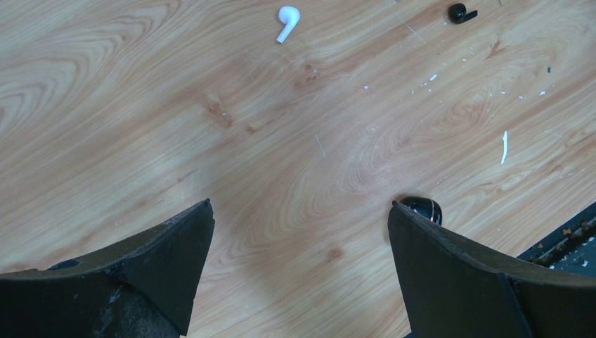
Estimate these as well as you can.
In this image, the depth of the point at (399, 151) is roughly 0.298 m.
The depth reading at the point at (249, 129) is 0.276 m.
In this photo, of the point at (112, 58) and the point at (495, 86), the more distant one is the point at (495, 86).
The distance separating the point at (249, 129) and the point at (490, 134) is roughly 0.244 m.
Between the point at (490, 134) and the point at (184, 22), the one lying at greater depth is the point at (490, 134).
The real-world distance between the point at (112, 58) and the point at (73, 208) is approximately 0.132 m.
